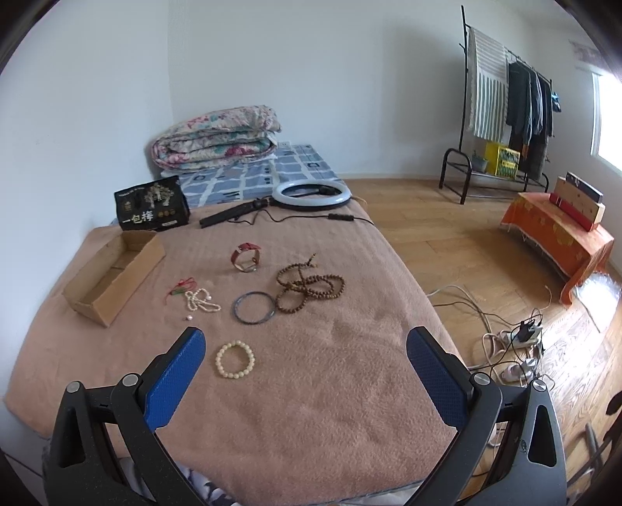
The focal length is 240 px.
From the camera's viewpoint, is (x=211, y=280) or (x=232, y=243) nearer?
(x=211, y=280)

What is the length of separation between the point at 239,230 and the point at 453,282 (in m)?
0.843

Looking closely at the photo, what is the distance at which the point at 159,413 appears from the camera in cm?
6.0

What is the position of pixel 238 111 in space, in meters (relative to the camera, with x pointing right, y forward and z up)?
(-0.360, 1.064, 0.779)

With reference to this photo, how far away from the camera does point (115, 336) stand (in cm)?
32.2

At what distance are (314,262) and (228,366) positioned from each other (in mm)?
263

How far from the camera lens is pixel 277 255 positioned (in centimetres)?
50.2

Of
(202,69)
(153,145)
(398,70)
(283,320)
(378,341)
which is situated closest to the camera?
(378,341)

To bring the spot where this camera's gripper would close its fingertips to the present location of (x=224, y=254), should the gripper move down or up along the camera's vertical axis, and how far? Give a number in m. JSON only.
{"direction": "up", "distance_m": 0.047}

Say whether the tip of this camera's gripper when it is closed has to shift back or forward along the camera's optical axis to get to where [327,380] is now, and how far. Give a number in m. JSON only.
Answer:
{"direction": "forward", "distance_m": 0.154}

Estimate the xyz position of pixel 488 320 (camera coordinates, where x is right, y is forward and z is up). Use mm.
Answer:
(679, 679, -230)

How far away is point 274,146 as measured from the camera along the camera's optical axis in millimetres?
1216

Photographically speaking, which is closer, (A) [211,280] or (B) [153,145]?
(A) [211,280]

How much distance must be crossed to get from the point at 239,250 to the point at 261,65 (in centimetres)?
156.7

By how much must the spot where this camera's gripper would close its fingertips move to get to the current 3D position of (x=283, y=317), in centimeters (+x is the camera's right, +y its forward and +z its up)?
(-3.7, 24.4, -5.6)

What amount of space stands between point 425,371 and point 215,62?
1.915 m

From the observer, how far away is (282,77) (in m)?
1.326

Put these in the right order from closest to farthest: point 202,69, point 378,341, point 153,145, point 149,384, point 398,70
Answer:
point 149,384
point 378,341
point 153,145
point 202,69
point 398,70

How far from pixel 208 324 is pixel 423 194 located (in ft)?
5.708

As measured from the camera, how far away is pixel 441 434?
0.200 meters

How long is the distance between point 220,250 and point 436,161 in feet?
6.798

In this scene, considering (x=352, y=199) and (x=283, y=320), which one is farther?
(x=352, y=199)

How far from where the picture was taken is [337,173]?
182.7cm

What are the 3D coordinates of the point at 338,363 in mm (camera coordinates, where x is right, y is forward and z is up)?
(44, 302, -142)

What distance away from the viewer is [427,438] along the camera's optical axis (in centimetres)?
19.9

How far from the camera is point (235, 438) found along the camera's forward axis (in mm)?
217

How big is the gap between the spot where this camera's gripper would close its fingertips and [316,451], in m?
0.196
